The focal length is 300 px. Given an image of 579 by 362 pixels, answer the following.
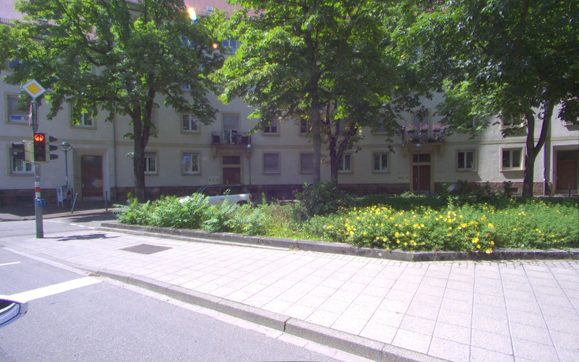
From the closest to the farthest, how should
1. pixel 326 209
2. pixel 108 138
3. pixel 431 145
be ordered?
pixel 326 209 → pixel 108 138 → pixel 431 145

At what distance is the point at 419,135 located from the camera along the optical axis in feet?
78.1

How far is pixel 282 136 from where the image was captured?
24030 millimetres

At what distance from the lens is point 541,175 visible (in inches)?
836

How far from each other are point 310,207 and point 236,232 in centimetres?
200

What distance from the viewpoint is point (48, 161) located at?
9098mm

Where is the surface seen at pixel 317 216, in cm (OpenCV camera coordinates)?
(70, 74, 761)

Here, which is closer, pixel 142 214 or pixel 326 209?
pixel 326 209

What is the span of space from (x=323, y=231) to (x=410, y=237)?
1782 millimetres

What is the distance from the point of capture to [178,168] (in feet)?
72.8

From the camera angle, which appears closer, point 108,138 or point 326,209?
point 326,209

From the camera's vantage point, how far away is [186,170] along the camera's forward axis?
902 inches

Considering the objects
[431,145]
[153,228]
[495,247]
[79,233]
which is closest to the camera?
[495,247]

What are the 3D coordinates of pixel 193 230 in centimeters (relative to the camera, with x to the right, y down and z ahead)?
(-256, 113, 788)

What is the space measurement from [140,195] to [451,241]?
697 inches

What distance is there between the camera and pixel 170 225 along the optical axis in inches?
340

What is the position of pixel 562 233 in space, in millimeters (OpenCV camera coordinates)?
(4540, 750, 4925)

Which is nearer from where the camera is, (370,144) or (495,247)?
(495,247)

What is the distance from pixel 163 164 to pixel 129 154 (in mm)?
4238

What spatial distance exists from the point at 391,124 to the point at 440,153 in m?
6.17

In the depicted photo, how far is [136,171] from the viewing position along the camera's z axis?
17.9 metres

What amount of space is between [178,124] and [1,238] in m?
14.6

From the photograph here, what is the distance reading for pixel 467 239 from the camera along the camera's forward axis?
482 cm
